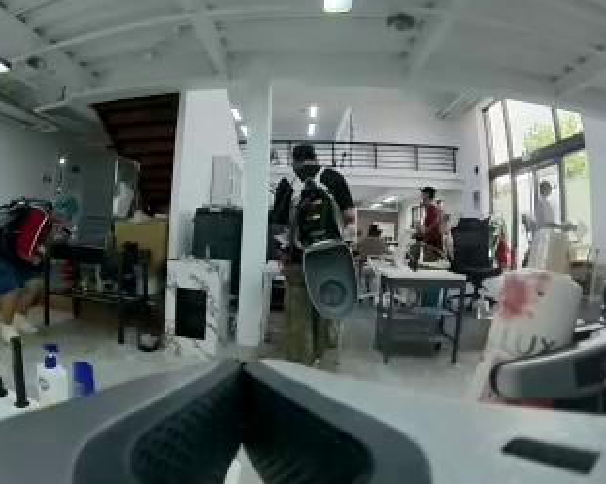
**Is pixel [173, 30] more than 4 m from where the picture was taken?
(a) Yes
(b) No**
b

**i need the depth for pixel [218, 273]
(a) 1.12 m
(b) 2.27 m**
b

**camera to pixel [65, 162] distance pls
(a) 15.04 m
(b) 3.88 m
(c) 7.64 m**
b

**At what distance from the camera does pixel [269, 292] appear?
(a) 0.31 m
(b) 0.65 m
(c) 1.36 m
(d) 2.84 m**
d

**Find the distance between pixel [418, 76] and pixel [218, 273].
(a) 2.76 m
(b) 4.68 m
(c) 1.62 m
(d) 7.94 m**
a

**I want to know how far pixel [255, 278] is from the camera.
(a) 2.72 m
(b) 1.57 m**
a

